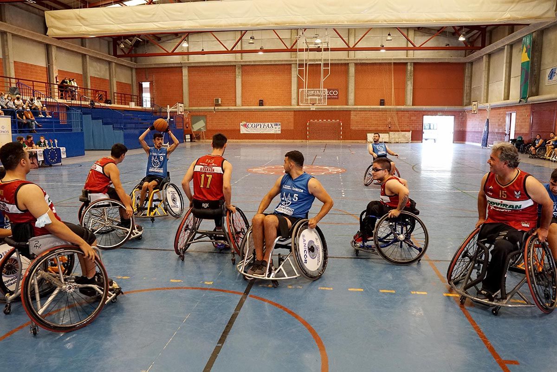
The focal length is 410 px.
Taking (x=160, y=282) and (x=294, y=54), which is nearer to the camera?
(x=160, y=282)

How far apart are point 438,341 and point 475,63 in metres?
34.3

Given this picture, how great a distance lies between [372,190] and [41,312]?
8527 millimetres

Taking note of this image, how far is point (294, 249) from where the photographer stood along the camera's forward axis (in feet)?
13.9

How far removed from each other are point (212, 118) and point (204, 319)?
33.9 m

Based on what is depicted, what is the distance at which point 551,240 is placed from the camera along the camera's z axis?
430 cm

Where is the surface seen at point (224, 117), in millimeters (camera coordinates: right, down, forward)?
(-4746, -6020, 36156)

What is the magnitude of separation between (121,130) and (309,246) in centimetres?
2427

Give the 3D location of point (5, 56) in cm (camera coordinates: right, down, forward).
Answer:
(-1558, -738, 2333)

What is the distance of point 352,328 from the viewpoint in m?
3.47

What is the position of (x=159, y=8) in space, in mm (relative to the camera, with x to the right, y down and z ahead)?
(-4481, -6708, 15430)

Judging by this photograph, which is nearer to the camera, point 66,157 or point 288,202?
point 288,202

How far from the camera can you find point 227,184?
4922mm

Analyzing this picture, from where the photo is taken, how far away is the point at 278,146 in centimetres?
3052

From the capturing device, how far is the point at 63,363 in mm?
2926

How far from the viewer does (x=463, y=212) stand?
8.01 meters

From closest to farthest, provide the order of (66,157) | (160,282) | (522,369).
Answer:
(522,369) → (160,282) → (66,157)

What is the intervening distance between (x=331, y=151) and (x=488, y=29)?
16163 millimetres

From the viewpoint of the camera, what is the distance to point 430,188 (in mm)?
10945

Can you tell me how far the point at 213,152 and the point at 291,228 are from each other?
1.57 m

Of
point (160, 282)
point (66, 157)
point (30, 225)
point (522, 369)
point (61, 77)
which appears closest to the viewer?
point (522, 369)

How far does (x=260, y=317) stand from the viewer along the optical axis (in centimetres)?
365

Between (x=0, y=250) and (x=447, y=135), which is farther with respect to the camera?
(x=447, y=135)
